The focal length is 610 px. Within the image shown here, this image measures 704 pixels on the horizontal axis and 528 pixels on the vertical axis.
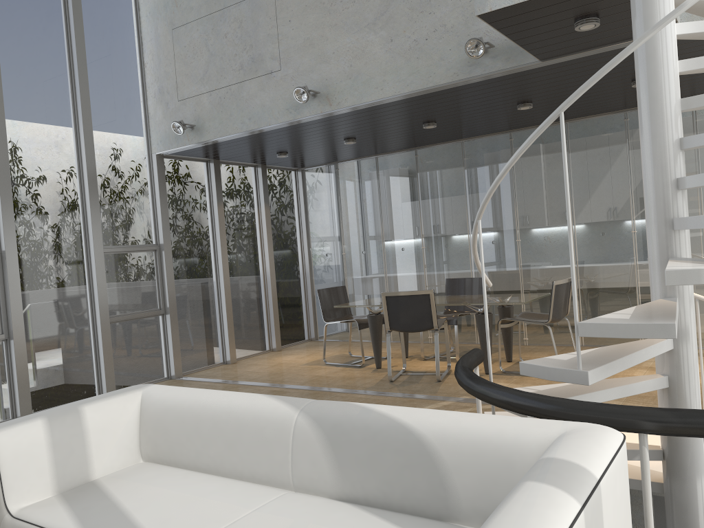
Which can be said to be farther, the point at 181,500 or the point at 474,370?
the point at 474,370

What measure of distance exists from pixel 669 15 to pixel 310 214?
7.46 metres

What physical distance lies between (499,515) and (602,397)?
1694mm

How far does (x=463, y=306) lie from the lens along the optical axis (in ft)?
24.4

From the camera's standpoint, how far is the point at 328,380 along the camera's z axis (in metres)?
6.52

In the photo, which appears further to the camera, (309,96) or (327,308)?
(327,308)

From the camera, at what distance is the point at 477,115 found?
6518 mm

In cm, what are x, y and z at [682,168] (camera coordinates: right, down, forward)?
(166, -48, 307)

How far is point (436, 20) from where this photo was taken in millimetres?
5114

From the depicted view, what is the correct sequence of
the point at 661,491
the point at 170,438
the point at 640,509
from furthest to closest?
the point at 640,509
the point at 661,491
the point at 170,438

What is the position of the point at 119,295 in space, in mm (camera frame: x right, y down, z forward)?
(-2607, 350, 6831)

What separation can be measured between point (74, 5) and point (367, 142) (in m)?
3.55

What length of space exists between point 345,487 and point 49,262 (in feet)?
16.1

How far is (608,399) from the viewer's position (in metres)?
2.95

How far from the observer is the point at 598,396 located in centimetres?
293

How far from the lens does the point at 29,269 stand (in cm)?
602

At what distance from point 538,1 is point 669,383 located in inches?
87.0

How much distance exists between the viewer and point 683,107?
10.1ft

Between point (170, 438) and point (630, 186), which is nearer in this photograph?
point (170, 438)

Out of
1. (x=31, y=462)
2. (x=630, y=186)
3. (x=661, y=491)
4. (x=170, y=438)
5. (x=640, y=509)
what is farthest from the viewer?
(x=630, y=186)

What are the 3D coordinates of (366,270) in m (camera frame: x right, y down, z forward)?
(0.21, 0.10, 8.94)

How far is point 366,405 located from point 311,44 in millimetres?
4281

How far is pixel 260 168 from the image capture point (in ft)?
28.7
